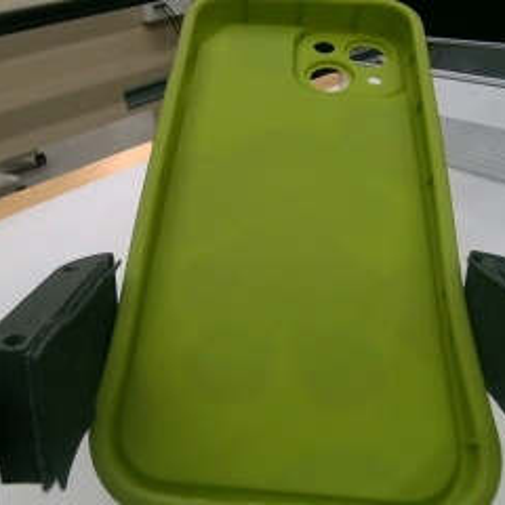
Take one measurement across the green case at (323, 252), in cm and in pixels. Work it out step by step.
Actual span ≈ 6.7 cm
Opposite edges: (131, 252), (457, 252)
Apparent span = 457 - 131 = 326 px
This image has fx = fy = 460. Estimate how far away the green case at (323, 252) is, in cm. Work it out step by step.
Depth = focal length · actual span / apparent span = 460 · 6.7 / 326 = 9.5 cm
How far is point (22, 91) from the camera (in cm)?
128.9
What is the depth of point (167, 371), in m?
0.088
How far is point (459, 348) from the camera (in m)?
0.085
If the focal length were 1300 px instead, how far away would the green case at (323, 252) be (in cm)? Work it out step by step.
Depth = focal length · actual span / apparent span = 1300 · 6.7 / 326 = 26.7 cm
